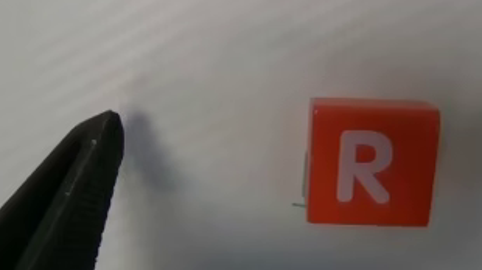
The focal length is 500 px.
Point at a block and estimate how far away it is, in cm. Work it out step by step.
Position in the image: (375, 135)
Edge pixels: (310, 159), (434, 165)
Size in pixels = sqrt((434 - 310)^2 + (165 - 159)^2) = 124 px
True size ≈ 2.8 cm
Distance = focal length * true size / size in pixels = 500 * 2.8 / 124 = 11.3 cm
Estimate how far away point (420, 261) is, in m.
0.138
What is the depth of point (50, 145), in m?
0.133
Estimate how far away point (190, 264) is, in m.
0.140
